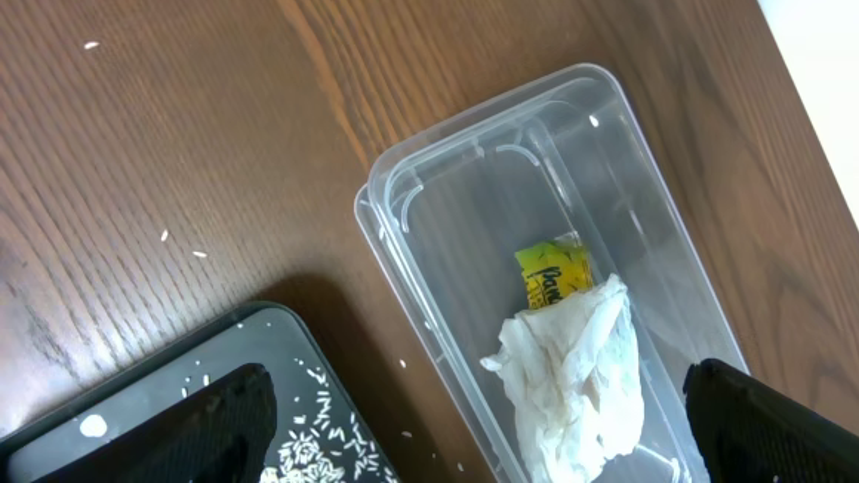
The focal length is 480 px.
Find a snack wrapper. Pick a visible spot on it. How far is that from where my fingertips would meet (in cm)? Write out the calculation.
Where the fingertips would meet: at (472, 388), depth ≈ 9.5 cm
Snack wrapper: at (553, 271), depth ≈ 31.4 cm
Forward = object depth − fingertip depth = 31.4 − 9.5 = 21.9 cm
Right of the fingertips ≈ 5.0 cm
Down from the fingertips ≈ 0.1 cm
Distance = √(forward² + right² + down²) = √(21.9² + 5.0² + 0.1²) = 22.5 cm
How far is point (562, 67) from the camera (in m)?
0.348
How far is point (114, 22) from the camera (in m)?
0.271
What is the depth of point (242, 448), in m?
0.086
